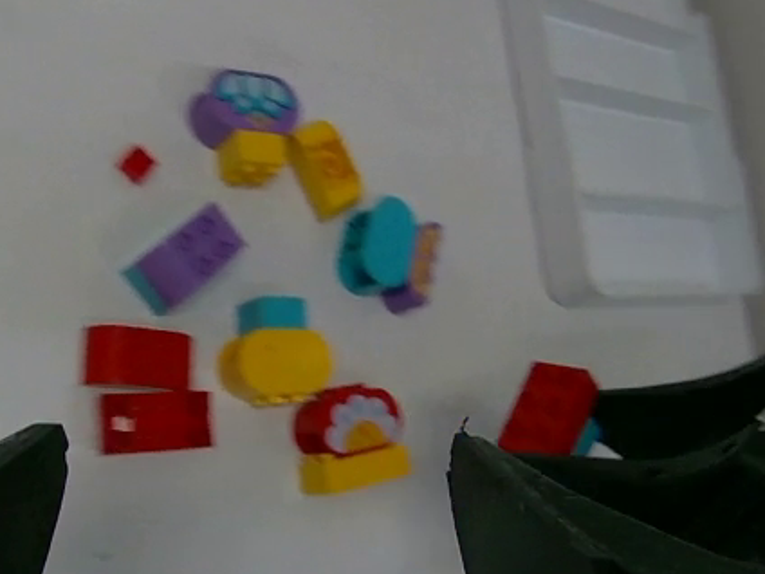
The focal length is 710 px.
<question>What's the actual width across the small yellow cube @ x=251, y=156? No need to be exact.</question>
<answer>0.04 m</answer>
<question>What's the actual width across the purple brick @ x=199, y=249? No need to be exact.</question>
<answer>0.03 m</answer>
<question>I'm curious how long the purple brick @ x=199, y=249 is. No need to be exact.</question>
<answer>0.06 m</answer>
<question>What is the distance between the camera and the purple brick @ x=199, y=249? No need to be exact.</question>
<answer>0.38 m</answer>
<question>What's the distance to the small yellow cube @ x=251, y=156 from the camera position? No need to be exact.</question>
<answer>0.42 m</answer>
